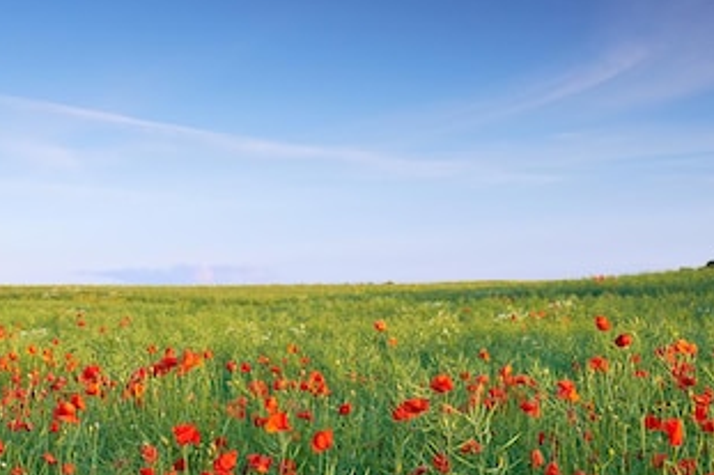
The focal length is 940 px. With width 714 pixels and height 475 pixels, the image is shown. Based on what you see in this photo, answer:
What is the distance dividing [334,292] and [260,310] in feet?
44.7

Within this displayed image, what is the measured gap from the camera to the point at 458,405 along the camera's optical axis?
5859 millimetres

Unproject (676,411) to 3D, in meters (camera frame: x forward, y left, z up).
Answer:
(5.94, -1.86, -1.02)

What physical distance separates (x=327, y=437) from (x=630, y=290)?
21.5 meters

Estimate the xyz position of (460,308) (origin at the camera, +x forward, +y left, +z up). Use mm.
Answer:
(17760, -1839, -1290)

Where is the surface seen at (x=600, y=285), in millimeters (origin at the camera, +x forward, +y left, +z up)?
(27649, -6710, -1314)

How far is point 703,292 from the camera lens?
21.7m

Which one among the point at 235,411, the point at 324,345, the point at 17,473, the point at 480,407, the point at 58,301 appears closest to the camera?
the point at 17,473

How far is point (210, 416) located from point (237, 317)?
11.6m

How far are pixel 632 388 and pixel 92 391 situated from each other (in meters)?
3.53

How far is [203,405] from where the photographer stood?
655 cm

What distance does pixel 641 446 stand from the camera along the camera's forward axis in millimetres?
5188

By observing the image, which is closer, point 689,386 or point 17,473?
point 17,473

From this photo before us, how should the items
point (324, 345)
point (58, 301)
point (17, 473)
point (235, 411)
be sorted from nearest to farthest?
point (17, 473), point (235, 411), point (324, 345), point (58, 301)

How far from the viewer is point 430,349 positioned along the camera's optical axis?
33.6 feet

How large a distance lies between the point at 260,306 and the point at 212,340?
1340 centimetres

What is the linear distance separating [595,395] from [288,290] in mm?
34298

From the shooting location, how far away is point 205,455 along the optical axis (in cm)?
549

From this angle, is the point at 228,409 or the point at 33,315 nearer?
the point at 228,409

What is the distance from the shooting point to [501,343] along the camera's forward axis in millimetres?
11053

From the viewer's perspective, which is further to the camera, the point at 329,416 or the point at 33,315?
the point at 33,315

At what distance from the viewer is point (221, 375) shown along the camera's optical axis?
8.81m

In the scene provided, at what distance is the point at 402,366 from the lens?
7.58 metres
